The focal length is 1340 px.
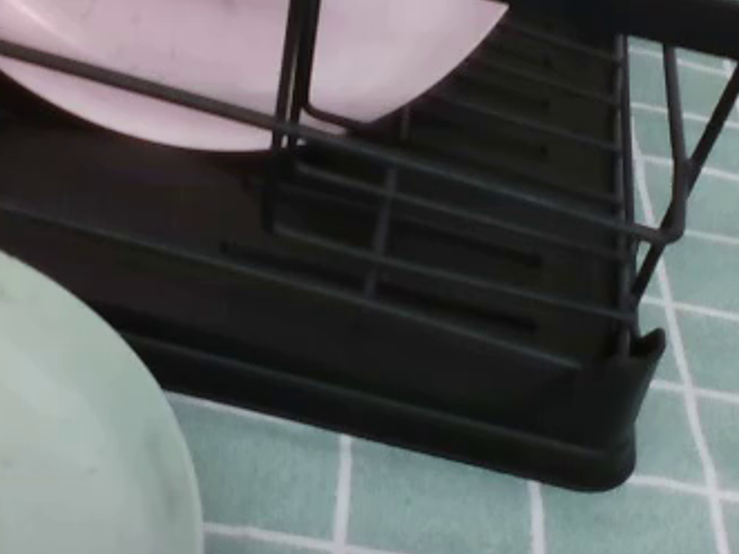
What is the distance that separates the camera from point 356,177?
0.42 m

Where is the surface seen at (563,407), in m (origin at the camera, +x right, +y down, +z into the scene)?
(0.052, 0.035, 0.363)

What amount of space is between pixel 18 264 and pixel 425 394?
11.0cm

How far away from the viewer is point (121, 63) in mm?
399

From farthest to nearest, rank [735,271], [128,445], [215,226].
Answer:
[735,271] > [215,226] > [128,445]

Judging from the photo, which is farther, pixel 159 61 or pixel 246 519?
pixel 159 61

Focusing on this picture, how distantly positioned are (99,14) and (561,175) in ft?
0.52

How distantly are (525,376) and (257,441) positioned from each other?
0.251ft

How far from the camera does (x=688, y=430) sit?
391 mm

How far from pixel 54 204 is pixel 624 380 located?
0.538 ft

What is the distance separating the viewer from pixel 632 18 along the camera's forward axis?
272mm

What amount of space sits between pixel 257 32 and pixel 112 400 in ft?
0.45

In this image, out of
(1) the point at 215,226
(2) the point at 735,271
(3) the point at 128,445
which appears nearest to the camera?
(3) the point at 128,445

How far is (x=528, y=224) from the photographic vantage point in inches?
16.48

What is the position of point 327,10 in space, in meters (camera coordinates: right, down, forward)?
(-0.012, -0.077, 0.393)

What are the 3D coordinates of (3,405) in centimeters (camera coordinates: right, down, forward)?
(-8.6, 3.0, 31.7)

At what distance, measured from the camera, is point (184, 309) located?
35.9cm

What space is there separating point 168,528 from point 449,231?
0.497 ft

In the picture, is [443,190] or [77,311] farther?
[443,190]

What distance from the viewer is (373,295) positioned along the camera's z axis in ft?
1.25

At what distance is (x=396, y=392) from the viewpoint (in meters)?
0.36

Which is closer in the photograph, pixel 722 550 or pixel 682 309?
pixel 722 550

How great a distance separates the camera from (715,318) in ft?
1.43
